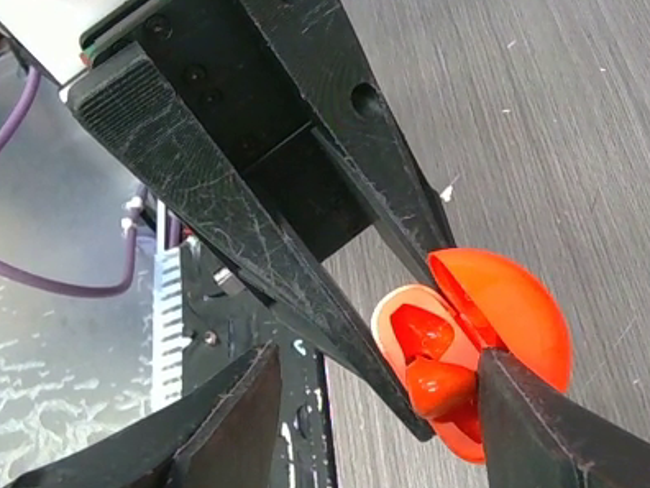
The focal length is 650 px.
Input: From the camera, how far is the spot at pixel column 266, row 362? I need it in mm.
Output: About 133 mm
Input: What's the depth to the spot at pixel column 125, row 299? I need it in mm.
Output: About 506 mm
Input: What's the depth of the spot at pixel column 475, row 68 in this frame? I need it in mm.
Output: About 451 mm
